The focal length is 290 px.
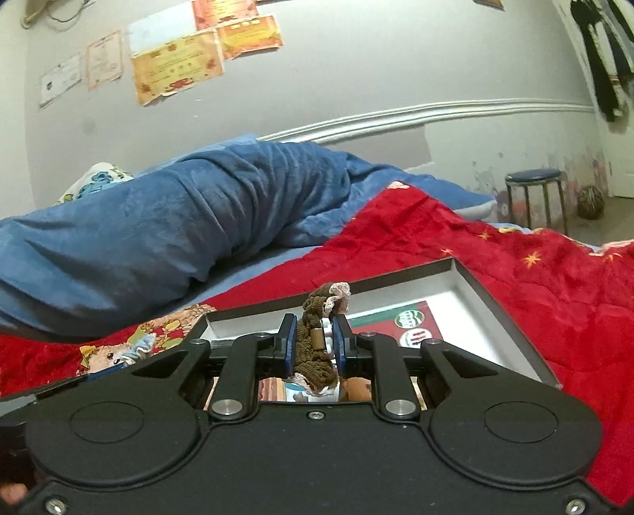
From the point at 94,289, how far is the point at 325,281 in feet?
1.457

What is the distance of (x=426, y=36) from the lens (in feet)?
3.732

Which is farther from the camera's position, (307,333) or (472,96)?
(472,96)

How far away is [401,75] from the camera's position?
1.156 m

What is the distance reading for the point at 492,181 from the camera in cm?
133.5

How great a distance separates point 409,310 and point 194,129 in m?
1.086

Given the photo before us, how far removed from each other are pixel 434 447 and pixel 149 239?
0.573 metres

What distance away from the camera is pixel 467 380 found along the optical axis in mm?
61

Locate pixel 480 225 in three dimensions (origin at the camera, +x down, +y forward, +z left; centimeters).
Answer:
(-4.0, 44.1, -27.6)

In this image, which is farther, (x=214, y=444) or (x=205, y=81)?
(x=205, y=81)

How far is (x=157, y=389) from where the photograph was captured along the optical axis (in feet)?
0.186

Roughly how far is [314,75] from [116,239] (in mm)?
1018

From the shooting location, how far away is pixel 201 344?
0.089m

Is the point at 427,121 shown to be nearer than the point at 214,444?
No

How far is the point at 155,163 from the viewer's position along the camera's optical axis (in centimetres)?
103.0

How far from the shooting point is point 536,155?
138.2 centimetres

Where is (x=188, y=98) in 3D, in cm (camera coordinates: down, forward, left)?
(-61.2, 100.7, 51.5)

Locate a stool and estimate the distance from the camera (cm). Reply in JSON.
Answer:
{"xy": [533, 176], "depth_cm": 102.1}
